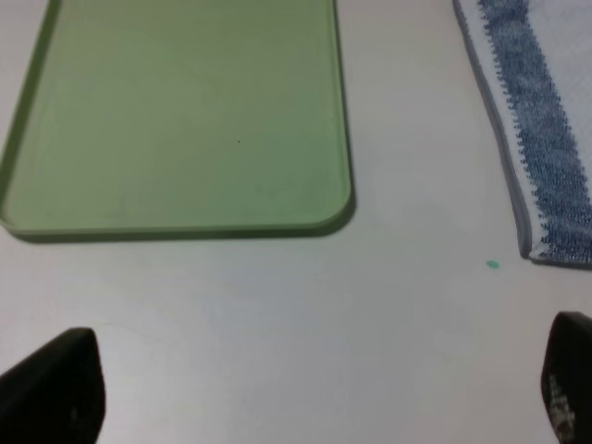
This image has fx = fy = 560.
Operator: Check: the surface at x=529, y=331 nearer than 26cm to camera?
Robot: nope
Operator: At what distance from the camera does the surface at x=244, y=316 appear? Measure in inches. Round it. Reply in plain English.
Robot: The estimated depth of the surface at x=244, y=316 from the camera is 15in.
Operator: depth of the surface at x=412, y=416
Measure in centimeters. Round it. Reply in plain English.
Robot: From the lens, the surface at x=412, y=416 is about 35cm away.
